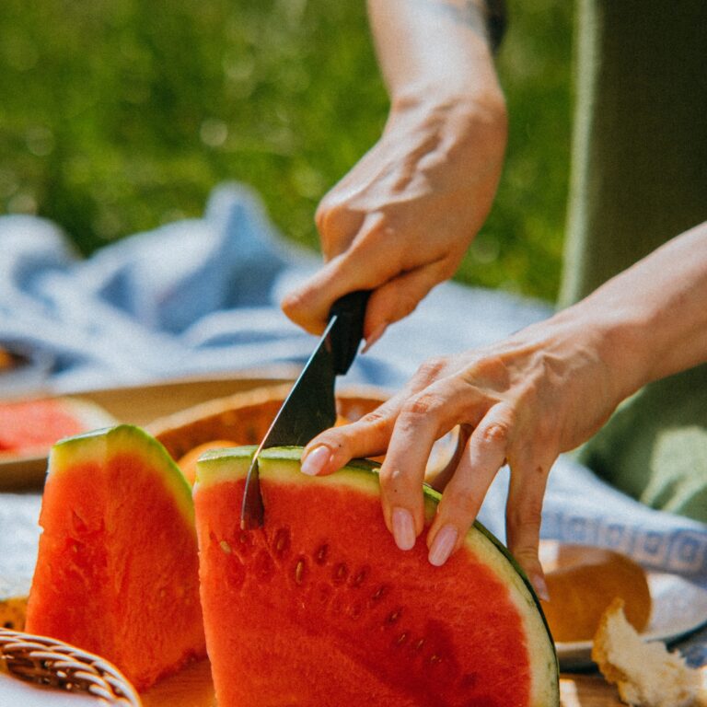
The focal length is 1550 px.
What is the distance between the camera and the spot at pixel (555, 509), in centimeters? 99.4 cm
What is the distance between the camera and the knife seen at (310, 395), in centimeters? 79.6 cm
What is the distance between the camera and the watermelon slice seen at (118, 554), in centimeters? 76.3 cm
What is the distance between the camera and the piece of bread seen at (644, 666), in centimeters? 76.1 cm
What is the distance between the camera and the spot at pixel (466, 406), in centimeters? 70.9 cm
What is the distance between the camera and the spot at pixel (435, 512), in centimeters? 69.0 cm
